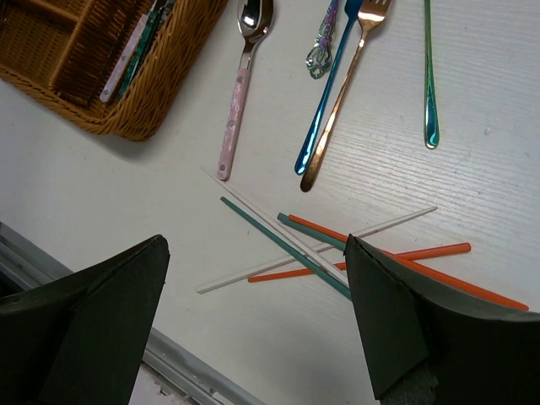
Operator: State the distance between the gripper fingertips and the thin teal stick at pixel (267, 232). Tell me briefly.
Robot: 6.4 in in a straight line.
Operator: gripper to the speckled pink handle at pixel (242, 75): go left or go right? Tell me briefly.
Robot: Left, as far as I can tell.
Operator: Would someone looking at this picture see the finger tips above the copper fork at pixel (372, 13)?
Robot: No.
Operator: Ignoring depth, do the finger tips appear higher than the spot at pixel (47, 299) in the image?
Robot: Yes.
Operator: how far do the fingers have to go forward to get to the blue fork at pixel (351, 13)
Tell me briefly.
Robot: Close to 10.1 in.
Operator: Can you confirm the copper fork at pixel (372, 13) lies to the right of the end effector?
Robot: Yes.
